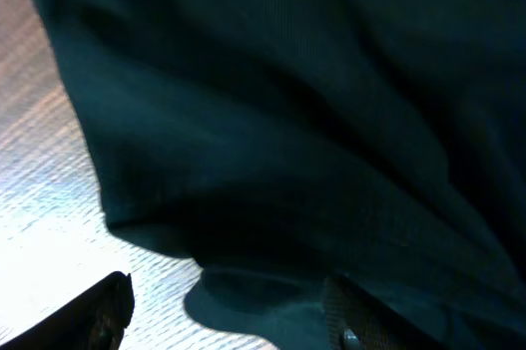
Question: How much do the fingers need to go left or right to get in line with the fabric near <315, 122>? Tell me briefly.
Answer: That's 3.3 centimetres to the right.

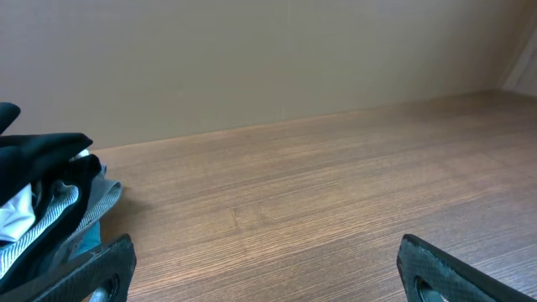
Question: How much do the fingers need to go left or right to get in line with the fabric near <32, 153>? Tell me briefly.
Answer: That's 22.4 centimetres to the left.

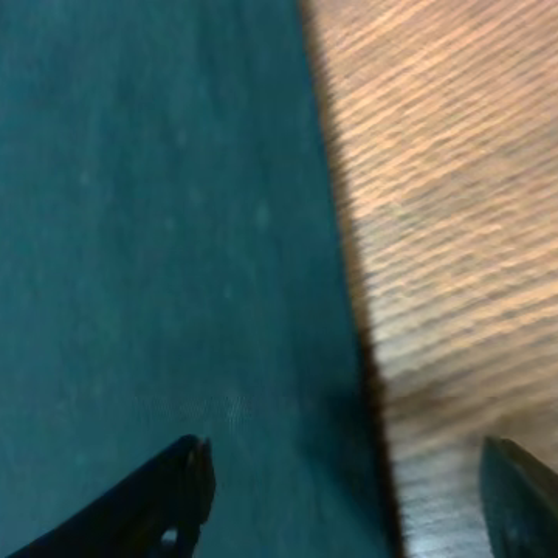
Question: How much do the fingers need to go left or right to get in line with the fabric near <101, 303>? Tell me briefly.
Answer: That's 7.4 centimetres to the left.

